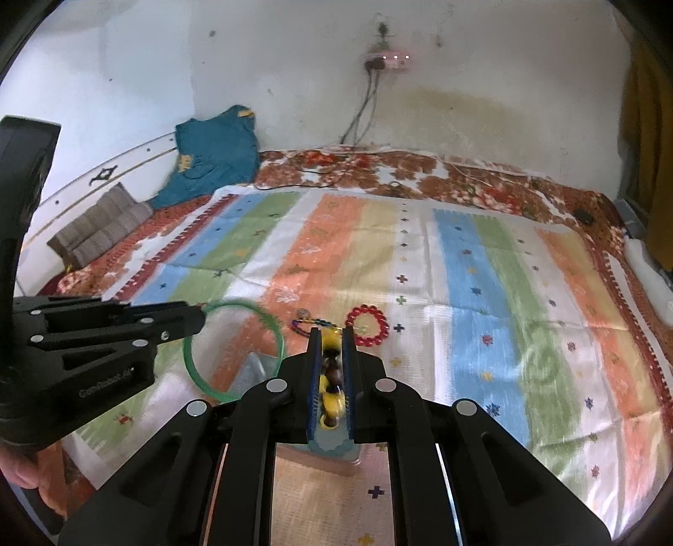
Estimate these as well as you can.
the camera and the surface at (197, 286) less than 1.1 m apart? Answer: Yes.
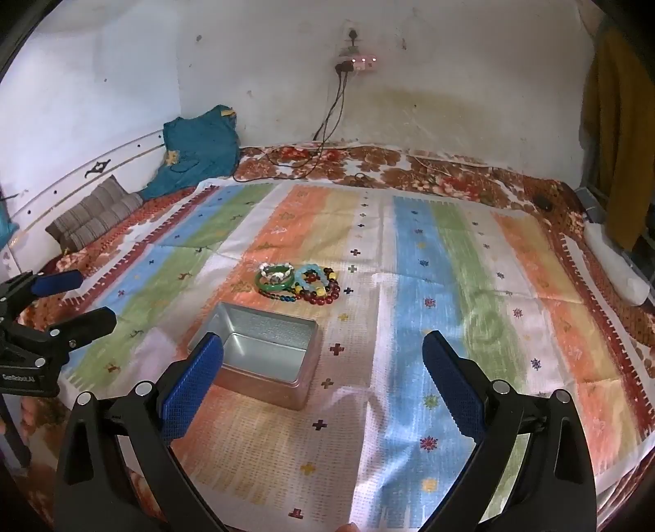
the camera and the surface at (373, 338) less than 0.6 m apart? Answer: Yes.
